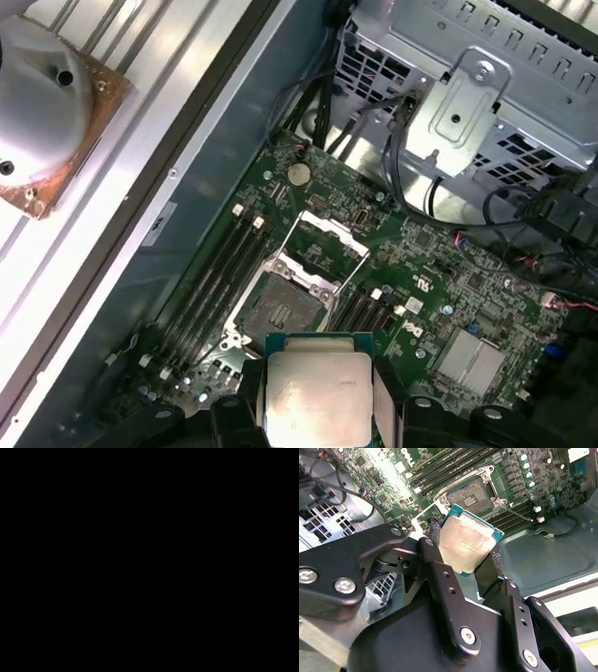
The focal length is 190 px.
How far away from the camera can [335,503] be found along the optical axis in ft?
1.035

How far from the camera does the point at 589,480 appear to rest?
0.253m

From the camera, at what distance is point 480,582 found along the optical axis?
144mm

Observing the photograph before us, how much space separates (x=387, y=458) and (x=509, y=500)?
196 mm

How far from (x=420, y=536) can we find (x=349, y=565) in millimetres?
59

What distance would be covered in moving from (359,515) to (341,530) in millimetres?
43

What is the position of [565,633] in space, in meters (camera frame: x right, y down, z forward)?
(0.060, 0.038, 0.094)

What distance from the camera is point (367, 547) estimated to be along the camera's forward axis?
0.268 feet

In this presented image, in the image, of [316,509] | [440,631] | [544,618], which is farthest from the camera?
[316,509]

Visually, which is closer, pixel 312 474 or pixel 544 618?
pixel 544 618

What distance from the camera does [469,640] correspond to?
61 mm

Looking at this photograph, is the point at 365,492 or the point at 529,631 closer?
the point at 529,631

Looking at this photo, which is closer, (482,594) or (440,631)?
(440,631)

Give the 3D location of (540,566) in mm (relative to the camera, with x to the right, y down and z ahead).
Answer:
(125, 10, 247)

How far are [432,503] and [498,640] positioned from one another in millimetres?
261

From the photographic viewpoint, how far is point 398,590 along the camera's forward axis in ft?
1.289

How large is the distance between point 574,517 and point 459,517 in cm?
22.8

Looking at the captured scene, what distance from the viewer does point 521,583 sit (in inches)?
9.46

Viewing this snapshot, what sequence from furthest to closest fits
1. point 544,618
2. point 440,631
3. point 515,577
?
point 515,577
point 544,618
point 440,631

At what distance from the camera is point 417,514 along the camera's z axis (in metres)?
0.312

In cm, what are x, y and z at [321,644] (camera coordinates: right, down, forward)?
(-3.9, 2.7, 5.7)

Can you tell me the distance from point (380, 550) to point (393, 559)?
0.013m

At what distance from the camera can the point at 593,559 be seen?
8.38 inches
